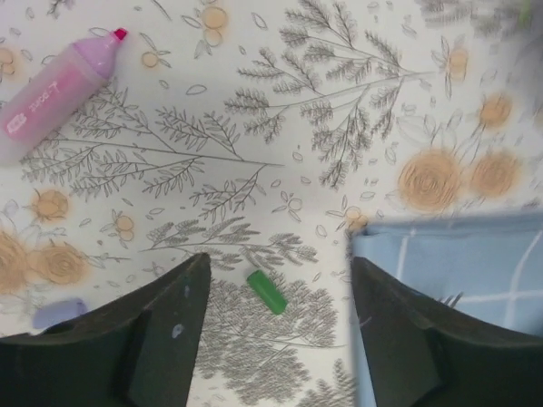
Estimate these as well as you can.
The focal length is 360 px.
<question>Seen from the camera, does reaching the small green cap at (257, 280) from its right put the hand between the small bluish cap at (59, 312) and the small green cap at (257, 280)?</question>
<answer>No</answer>
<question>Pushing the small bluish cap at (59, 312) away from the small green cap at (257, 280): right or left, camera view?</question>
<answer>Left</answer>
